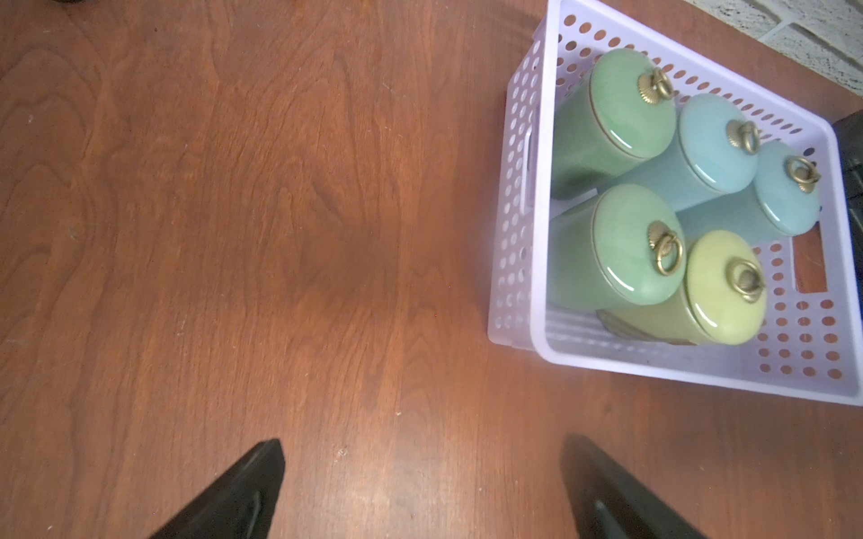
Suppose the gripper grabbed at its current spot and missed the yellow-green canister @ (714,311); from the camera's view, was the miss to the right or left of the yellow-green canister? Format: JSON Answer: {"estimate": "left"}
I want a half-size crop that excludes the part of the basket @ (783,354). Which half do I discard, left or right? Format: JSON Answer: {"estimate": "right"}
